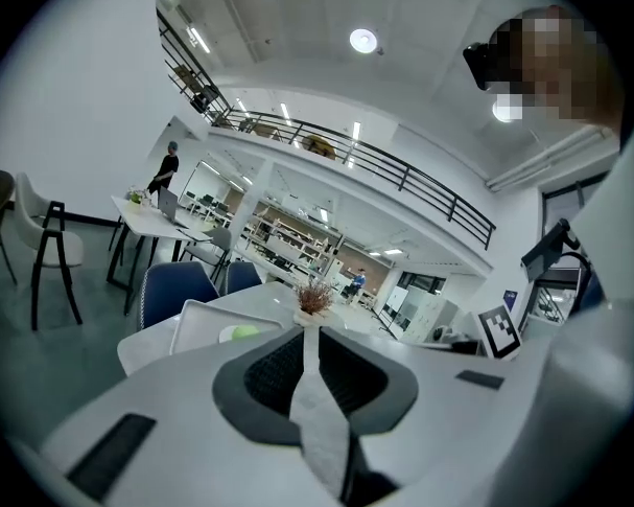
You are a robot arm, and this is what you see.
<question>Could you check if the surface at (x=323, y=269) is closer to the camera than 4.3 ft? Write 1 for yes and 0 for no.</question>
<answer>0</answer>
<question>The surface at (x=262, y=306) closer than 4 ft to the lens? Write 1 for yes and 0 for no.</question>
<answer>1</answer>
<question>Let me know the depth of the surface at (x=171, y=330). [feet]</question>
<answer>1.0 ft, roughly.</answer>
